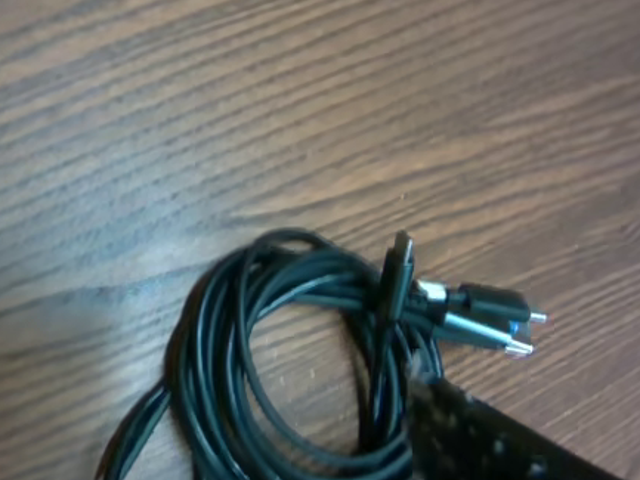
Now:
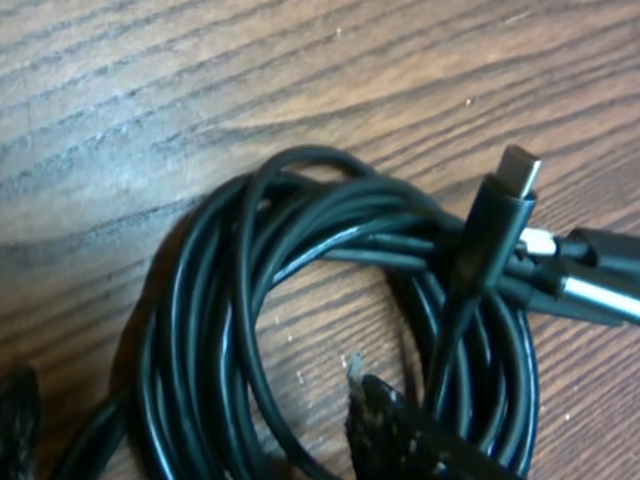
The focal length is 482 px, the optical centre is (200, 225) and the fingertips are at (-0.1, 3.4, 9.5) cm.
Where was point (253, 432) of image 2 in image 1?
[251, 413]
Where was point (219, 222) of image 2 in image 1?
[227, 277]
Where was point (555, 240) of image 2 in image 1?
[446, 290]
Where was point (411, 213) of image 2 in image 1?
[351, 272]
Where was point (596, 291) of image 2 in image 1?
[463, 322]
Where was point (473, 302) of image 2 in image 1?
[390, 330]
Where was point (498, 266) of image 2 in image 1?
[399, 305]
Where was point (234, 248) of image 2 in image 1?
[236, 294]
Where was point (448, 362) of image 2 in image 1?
[381, 373]
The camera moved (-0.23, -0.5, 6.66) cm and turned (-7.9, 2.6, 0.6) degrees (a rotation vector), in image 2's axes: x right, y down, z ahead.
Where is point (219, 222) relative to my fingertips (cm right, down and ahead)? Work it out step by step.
Match in image 1: (227, 277)
Lens distortion: small
Corrected for the turn = (227, 277) rotated by (7.9, -2.6, -0.6) degrees = (205, 210)
Disparity in x = 205 - 219 = -14 px
Pixels from centre = 205 - 200 = 5 px
Depth = (focal length · move right - pixels from centre · move ahead) / disparity = (482 · (-0.23) - 5 · 6.66) / (-14) = (-110.86 - 33.3) / (-14) = -144.16 / (-14) = 10.3 cm
Right of the camera = (x - centre x) · depth / focal length = (219 - 200) · 10.3 / 482 = 0.4 cm
Down from the camera = (y - centre y) · depth / focal length = (222 - 225) · 10.3 / 482 = -0.1 cm
From the fingertips = (right, down, depth) - fingertips = (0.4, -0.1, 10.3) - (-0.1, 3.4, 9.5) = (0.5, -3.5, 0.8) cm
Between the fingers? no
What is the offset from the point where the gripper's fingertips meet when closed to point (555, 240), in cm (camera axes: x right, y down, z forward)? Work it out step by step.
Match in image 1: (446, 290)
Lens distortion: small
Corrected for the turn = (446, 290) rotated by (7.9, -2.6, -0.6) degrees = (417, 220)
Disparity in x = 417 - 555 = -138 px
Pixels from centre = 417 - 200 = 217 px
Depth = (focal length · move right - pixels from centre · move ahead) / disparity = (482 · (-0.23) - 217 · 6.66) / (-138) = (-110.86 - 1445.22) / (-138) = -1556.08 / (-138) = 11.3 cm
Right of the camera = (x - centre x) · depth / focal length = (555 - 200) · 11.3 / 482 = 8.3 cm
Down from the camera = (y - centre y) · depth / focal length = (240 - 225) · 11.3 / 482 = 0.4 cm
From the fingertips = (right, down, depth) - fingertips = (8.3, 0.4, 11.3) - (-0.1, 3.4, 9.5) = (8.4, -3.0, 1.8) cm
Between the fingers? no
